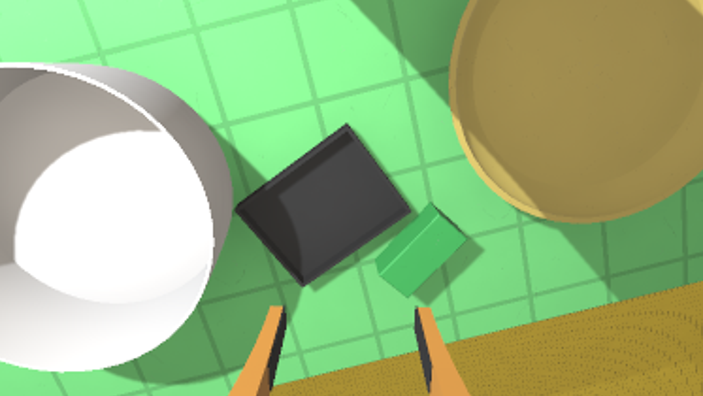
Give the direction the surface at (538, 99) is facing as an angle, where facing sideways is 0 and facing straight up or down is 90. 90 deg.
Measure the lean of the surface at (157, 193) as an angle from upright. 90 deg.
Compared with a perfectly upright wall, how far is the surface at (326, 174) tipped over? 90 deg.
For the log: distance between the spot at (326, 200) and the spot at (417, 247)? 0.07 metres.
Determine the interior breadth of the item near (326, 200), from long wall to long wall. 0.06 metres.
